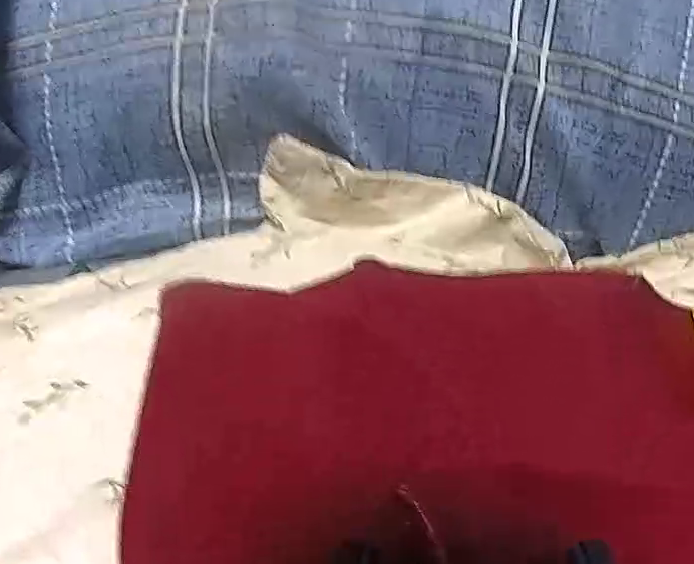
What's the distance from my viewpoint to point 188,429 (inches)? 5.7 in.
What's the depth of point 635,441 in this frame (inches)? 6.2 in.
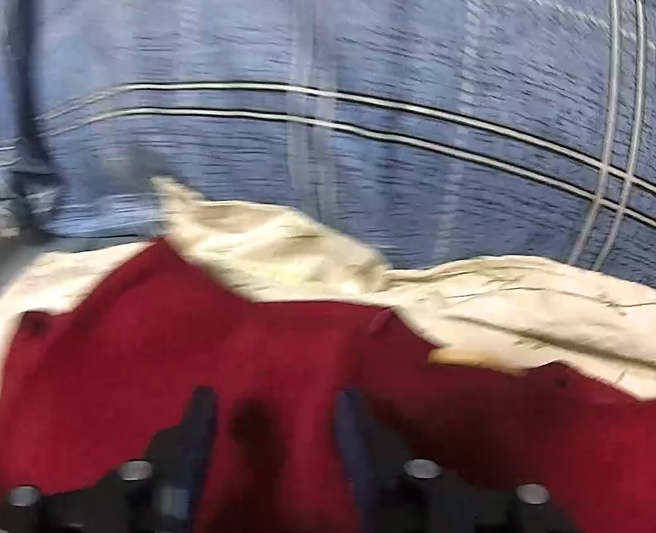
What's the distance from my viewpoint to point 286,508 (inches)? 4.0 in.
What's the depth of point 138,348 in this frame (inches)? 5.4 in.
